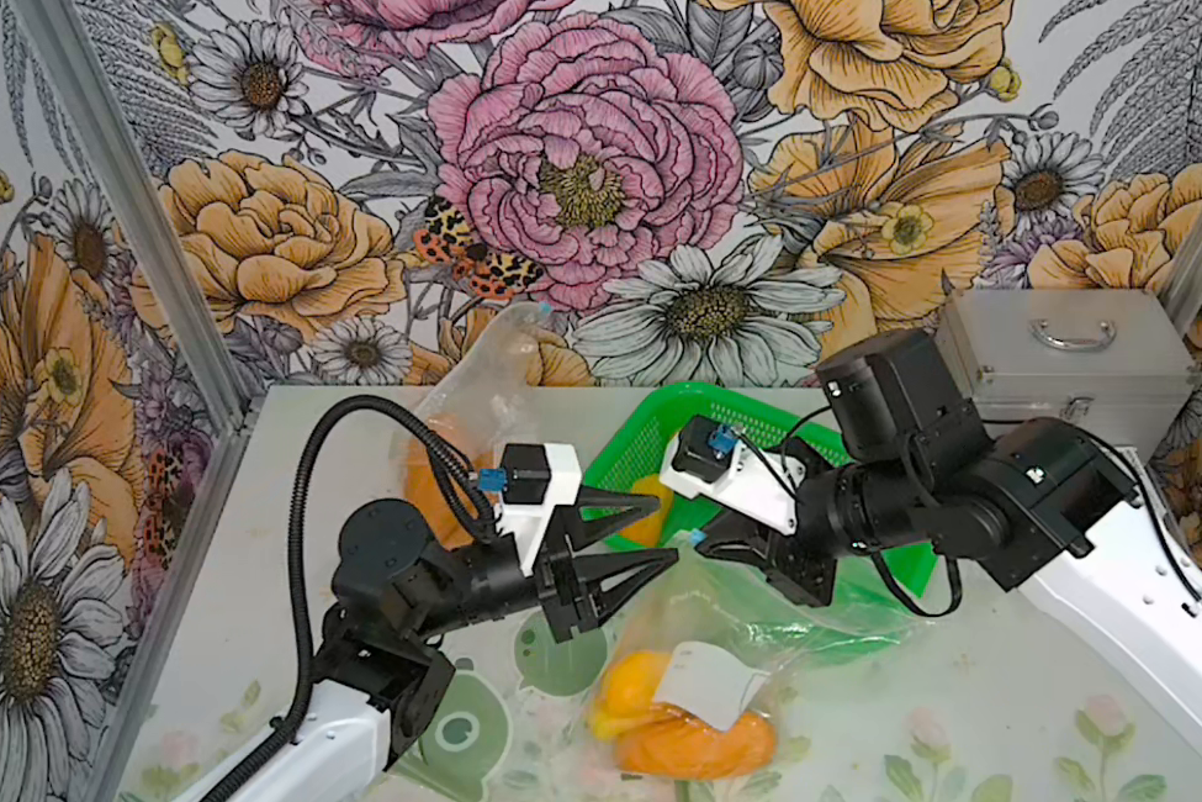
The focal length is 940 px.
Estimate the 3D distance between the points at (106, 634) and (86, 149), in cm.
50.2
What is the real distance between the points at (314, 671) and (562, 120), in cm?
64.1
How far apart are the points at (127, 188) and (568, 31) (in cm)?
50.1
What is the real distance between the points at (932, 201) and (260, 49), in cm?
72.2
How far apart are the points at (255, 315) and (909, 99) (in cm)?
80.8
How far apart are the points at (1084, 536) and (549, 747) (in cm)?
61.3
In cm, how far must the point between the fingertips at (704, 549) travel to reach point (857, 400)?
19.9
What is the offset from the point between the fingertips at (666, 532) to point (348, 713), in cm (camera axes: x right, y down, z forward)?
-19.8, 10.6, -10.8
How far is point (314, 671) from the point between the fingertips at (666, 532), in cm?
25.7
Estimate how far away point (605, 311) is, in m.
1.171
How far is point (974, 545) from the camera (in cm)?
48.6
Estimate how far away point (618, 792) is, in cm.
90.5
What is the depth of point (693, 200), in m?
1.052
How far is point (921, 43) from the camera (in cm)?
92.2
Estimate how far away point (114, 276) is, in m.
1.011
